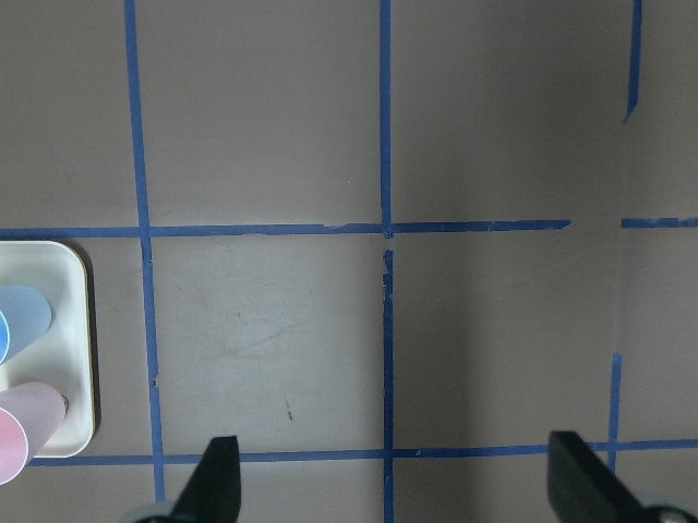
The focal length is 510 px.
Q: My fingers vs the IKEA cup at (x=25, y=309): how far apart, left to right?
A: 313 millimeters to the left
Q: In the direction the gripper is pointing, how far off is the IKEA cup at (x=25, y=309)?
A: about 298 millimeters
